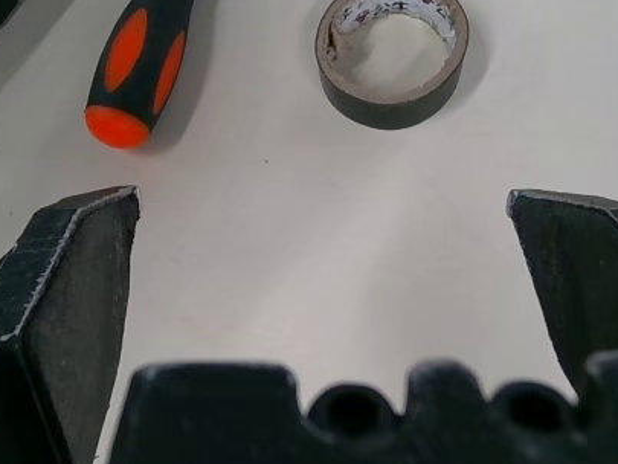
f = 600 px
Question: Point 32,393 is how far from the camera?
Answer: It's 61 mm away.

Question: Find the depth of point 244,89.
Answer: It's about 210 mm away.

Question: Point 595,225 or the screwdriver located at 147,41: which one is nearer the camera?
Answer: It looks like point 595,225 is nearer.

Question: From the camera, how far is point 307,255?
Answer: Roughly 194 mm from the viewpoint.

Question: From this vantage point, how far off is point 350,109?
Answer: It's roughly 201 mm from the lens.

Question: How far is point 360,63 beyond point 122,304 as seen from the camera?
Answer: Something like 111 mm.

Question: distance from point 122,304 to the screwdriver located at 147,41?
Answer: I'd say 136 mm.

